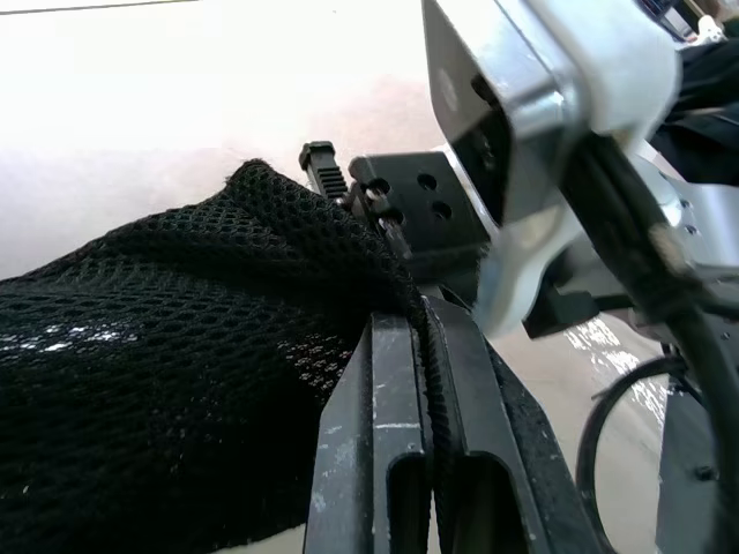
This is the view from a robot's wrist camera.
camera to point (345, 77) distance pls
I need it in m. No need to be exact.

It's 0.29 metres away.

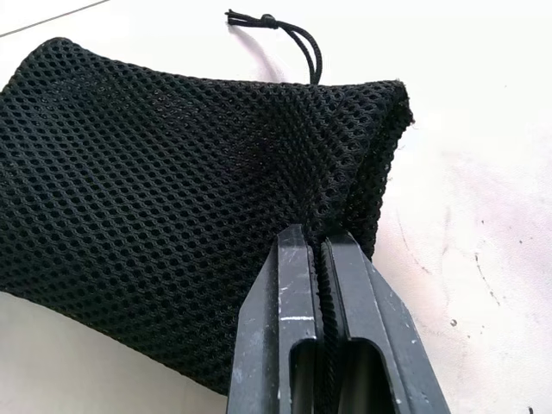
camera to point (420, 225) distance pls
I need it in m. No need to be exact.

It's 0.12 metres away.

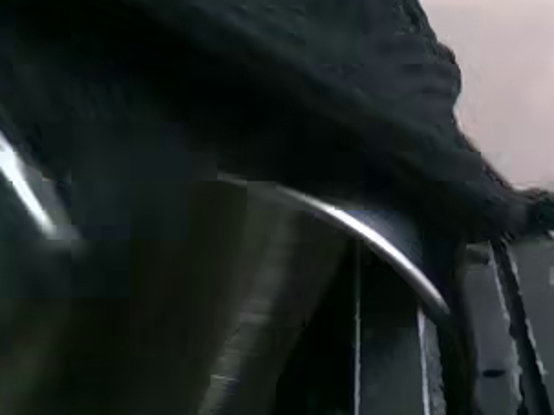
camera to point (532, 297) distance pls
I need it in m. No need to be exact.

It's 0.07 metres away.

